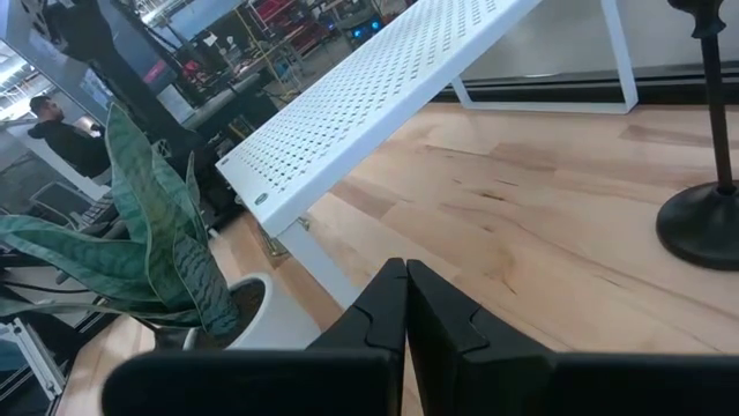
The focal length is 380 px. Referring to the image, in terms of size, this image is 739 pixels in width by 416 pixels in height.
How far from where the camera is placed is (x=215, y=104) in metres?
1.175

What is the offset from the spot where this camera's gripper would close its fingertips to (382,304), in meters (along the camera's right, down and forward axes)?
(-0.008, 0.001, -0.034)

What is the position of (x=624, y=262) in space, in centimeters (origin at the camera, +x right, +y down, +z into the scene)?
(16.7, 3.5, 24.5)

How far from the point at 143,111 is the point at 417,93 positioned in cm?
57.8

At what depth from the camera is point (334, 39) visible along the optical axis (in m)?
3.816

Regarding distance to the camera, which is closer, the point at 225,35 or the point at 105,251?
the point at 105,251

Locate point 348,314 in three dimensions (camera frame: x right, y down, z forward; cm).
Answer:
(-0.4, 2.0, 7.2)

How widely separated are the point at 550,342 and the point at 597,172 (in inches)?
6.34

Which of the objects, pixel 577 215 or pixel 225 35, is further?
pixel 225 35

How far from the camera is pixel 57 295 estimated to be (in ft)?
2.364

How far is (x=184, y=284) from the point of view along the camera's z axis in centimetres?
27.3

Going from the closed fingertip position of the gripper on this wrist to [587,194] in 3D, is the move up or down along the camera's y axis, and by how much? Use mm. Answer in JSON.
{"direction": "up", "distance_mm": 30}

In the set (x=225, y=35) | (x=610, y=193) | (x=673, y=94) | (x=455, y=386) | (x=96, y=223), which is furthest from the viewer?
(x=225, y=35)

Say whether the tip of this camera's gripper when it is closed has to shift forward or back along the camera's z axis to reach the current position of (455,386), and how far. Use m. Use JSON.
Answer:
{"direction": "back", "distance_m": 0.047}

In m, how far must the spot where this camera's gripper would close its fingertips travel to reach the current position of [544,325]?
0.179

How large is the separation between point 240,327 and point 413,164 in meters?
0.296

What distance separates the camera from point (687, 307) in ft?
0.680

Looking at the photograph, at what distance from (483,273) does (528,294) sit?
43mm

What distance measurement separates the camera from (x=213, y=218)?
72.0 cm

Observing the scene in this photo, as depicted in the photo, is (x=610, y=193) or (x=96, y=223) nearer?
(x=610, y=193)

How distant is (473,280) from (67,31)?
65.7 cm

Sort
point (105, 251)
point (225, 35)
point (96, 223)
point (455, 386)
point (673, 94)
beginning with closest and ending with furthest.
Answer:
1. point (455, 386)
2. point (105, 251)
3. point (673, 94)
4. point (96, 223)
5. point (225, 35)

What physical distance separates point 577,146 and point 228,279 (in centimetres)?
47.5

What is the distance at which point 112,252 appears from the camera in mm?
263

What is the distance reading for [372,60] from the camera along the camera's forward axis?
363 millimetres

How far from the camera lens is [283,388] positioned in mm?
35

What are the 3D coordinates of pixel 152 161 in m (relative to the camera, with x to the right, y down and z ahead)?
(-0.142, -0.031, 0.243)
